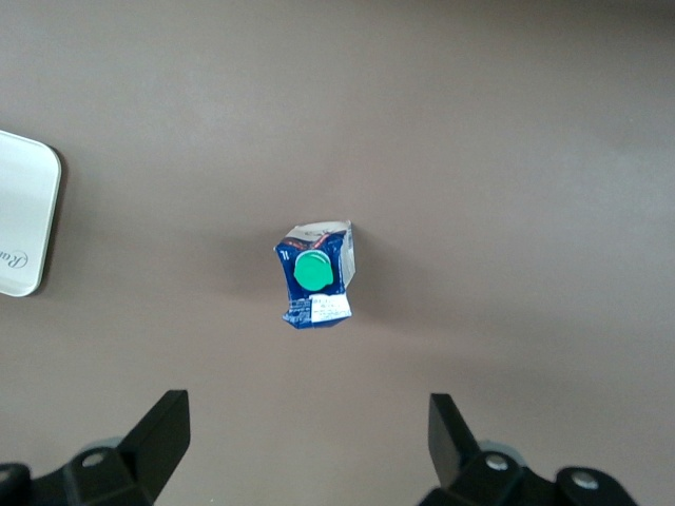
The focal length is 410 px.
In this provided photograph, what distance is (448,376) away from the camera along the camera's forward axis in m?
0.558

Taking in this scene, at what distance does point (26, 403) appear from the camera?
1.985 ft

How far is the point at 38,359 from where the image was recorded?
0.593m

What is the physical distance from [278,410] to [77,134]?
467mm

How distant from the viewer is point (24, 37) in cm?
52.5

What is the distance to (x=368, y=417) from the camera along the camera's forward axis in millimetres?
575

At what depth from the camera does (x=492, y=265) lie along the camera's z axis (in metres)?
0.531

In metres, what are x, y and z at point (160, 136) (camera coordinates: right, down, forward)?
(-0.236, -0.155, 0.533)

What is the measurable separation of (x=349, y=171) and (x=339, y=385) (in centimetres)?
29.4

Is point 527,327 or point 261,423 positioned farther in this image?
point 261,423

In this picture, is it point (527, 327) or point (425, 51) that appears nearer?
point (425, 51)

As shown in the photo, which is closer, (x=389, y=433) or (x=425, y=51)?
(x=425, y=51)

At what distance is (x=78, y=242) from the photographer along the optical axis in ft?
1.844

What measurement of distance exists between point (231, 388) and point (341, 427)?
166 millimetres

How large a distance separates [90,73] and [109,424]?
1.628 ft

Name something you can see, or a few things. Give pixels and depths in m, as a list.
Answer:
- milk [314, 276]: 0.346 m

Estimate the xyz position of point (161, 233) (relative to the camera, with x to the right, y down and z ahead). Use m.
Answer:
(-0.242, -0.029, 0.553)

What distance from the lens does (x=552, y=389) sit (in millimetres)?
552
